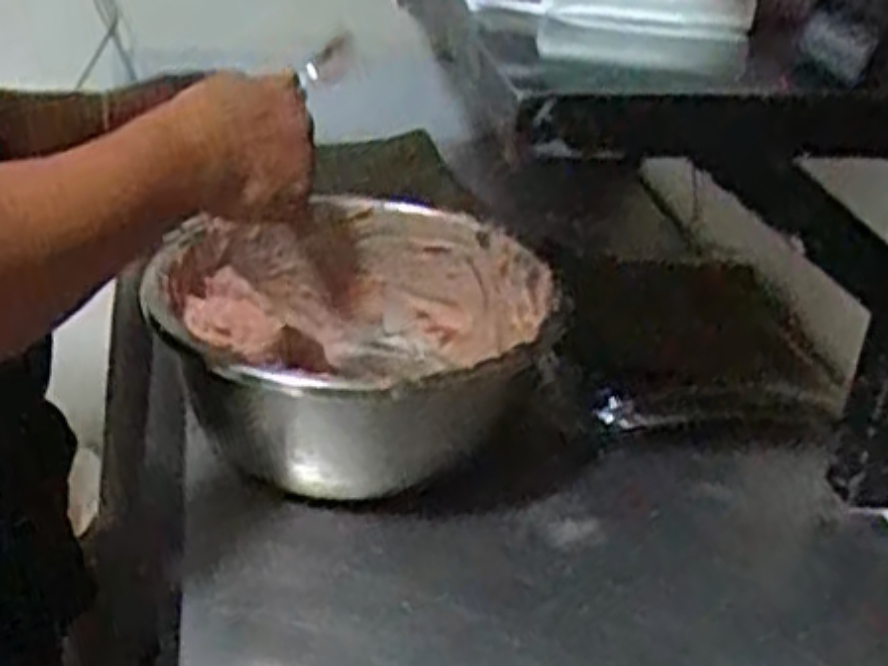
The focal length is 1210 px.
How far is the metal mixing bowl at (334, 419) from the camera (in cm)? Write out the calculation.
Endpoints: (145, 320), (561, 320)
Real size ≈ 30.0 cm
Size in the image = 561 - 145 = 416 px
Depth = focal length · real size / size in the image = 1210 · 30.0 / 416 = 87.3 cm
